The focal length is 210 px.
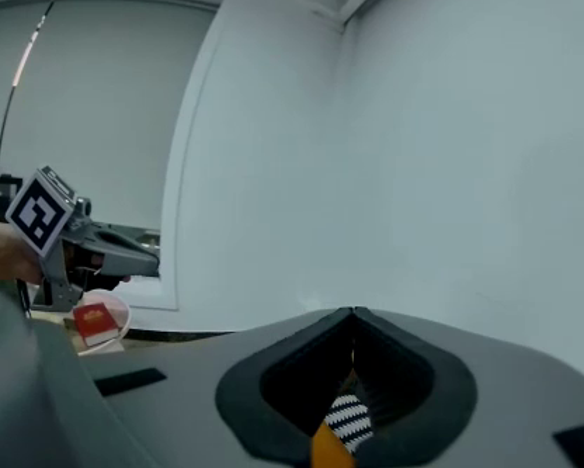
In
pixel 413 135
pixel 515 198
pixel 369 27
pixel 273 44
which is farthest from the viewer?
pixel 273 44

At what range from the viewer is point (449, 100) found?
1.659 ft

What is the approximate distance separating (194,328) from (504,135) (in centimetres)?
192.1

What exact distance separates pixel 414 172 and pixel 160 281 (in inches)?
62.51

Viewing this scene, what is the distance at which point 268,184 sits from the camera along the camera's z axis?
141.9 centimetres

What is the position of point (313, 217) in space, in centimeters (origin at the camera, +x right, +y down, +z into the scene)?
(15.2, -11.9, 151.6)

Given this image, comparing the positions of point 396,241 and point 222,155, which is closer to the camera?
point 396,241

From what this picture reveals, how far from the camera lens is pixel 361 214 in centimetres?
101.2

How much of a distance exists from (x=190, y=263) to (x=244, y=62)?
138.9 cm

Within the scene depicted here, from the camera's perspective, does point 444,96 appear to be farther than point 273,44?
No

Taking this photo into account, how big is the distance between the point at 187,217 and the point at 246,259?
0.461 meters

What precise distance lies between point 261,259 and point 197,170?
70.6 cm

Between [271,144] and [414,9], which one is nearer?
[414,9]

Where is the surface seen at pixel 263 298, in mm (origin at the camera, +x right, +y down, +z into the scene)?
(-212, 458, 1551)

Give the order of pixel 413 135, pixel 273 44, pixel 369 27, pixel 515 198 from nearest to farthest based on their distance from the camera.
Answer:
1. pixel 515 198
2. pixel 413 135
3. pixel 369 27
4. pixel 273 44

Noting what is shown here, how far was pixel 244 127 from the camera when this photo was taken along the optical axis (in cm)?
132.0

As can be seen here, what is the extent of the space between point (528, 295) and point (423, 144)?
61.5 centimetres

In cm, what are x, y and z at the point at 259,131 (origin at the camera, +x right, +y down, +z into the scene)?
(-24.5, -66.9, 134.4)

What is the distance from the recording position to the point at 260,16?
1.177 m

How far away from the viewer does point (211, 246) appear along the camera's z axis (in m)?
1.412

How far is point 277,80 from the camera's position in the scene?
4.256ft

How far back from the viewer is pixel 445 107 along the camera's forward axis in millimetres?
527

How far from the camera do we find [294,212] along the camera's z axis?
1487 mm
